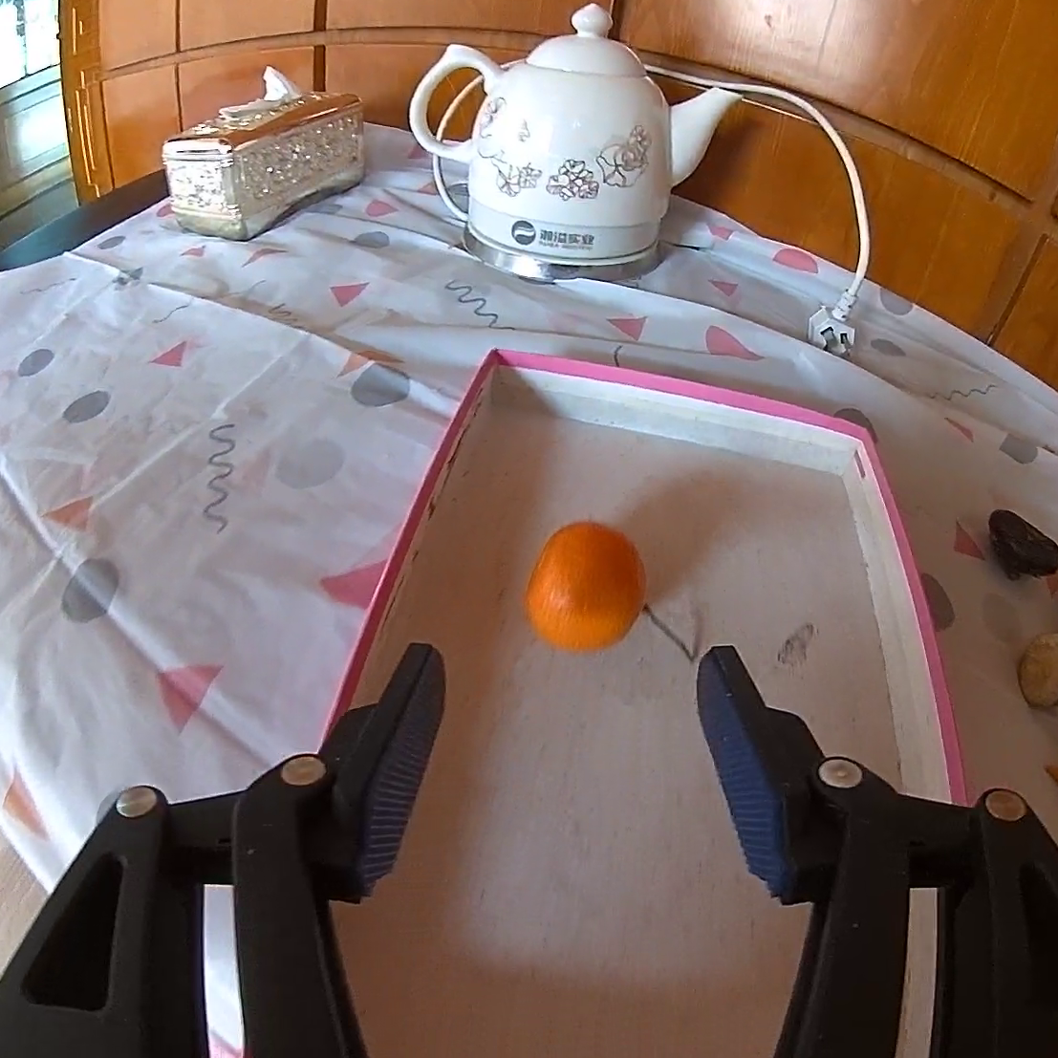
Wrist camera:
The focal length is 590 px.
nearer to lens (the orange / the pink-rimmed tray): The orange.
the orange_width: 37 millimetres.
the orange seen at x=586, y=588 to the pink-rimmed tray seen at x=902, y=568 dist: 134 millimetres.
